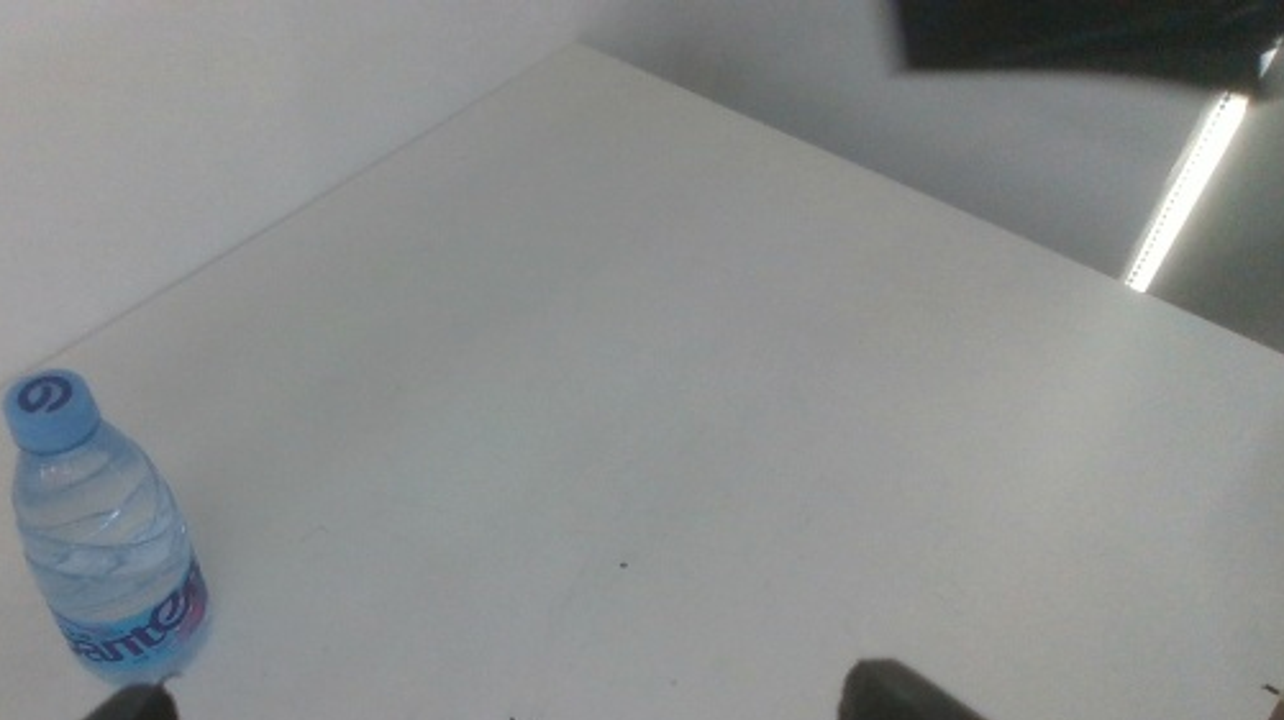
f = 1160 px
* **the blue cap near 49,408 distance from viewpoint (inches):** 16.7
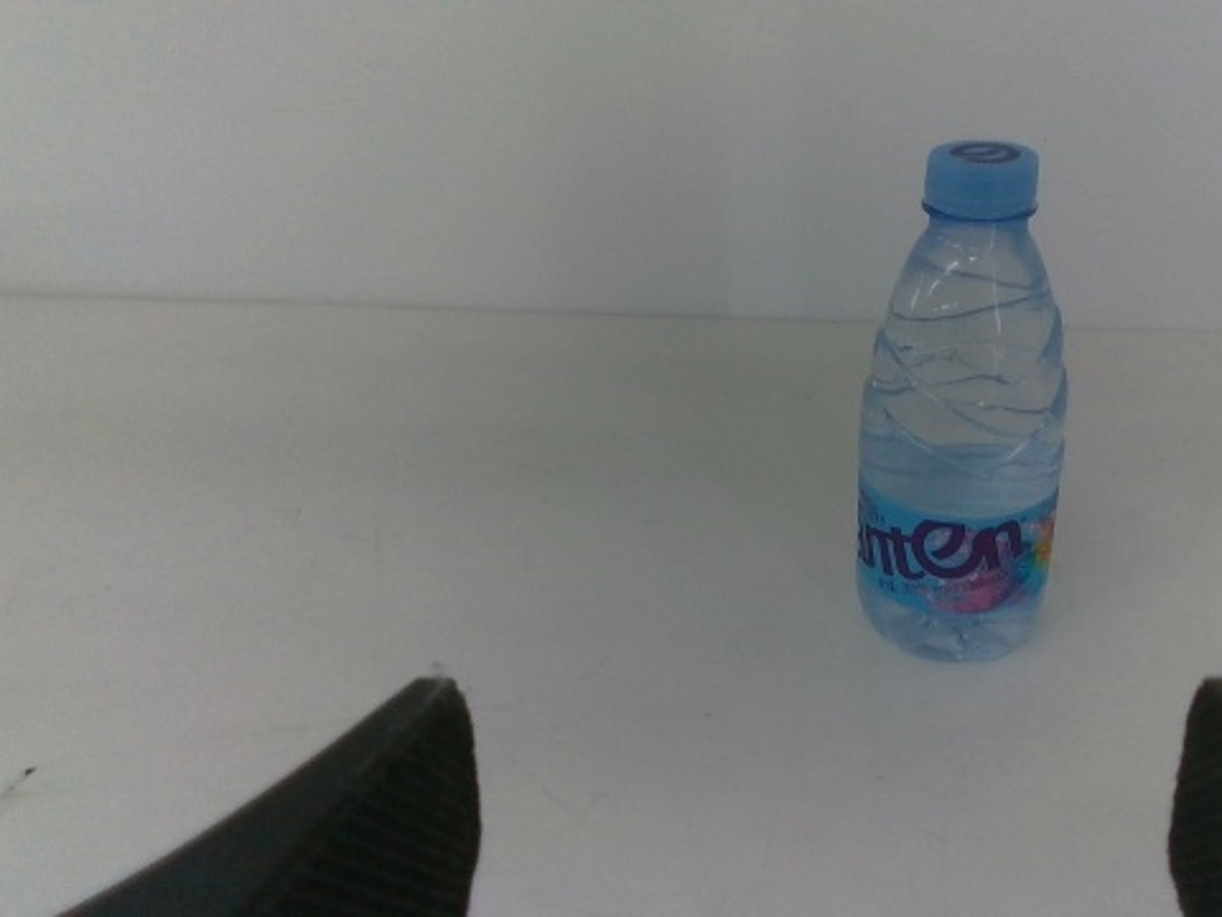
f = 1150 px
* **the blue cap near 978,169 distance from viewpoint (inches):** 12.3
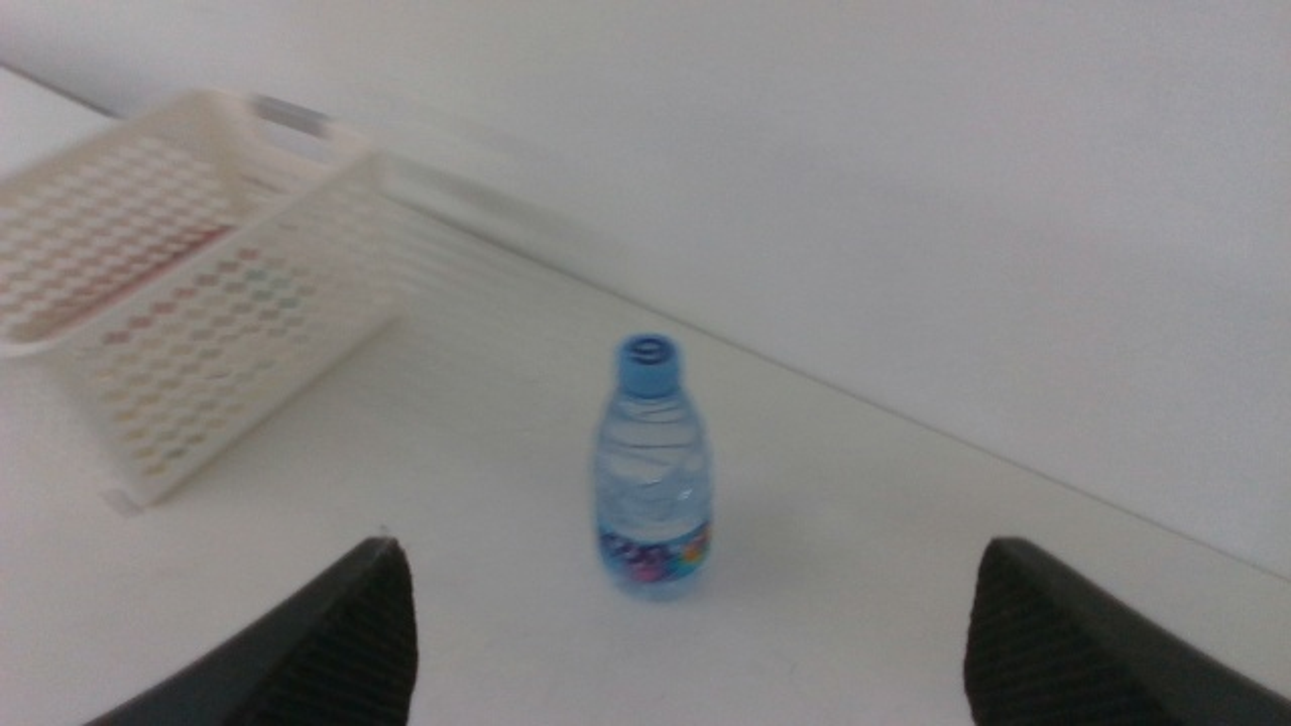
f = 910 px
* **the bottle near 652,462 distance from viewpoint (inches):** 17.5
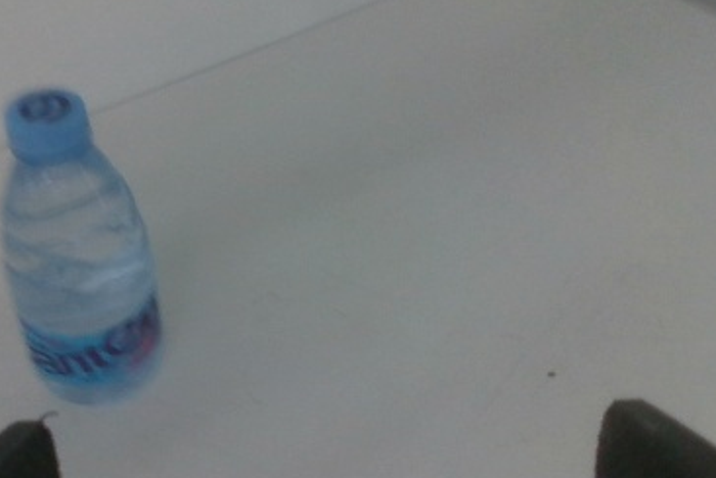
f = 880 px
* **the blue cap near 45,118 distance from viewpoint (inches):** 13.6
